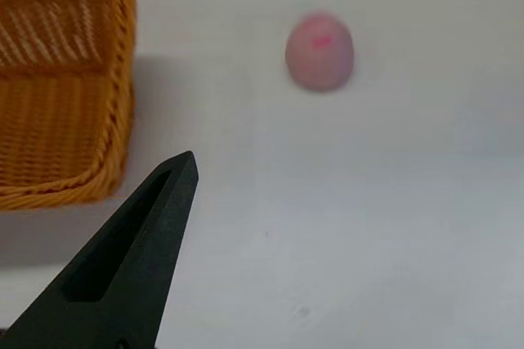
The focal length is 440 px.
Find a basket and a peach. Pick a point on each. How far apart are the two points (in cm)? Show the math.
Basket: at (1, 98), depth ≈ 38.5 cm
Peach: at (319, 53), depth ≈ 36.0 cm
Gap across the image ≈ 28.2 cm
Depth gap = 38.5 - 36.0 = 2.5 cm
Distance = √(gap across the image² + depth gap²) = √(28.2² + 2.5²) = 28.3 cm
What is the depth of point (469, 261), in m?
0.34
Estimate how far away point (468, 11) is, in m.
0.43
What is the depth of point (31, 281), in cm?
33.0
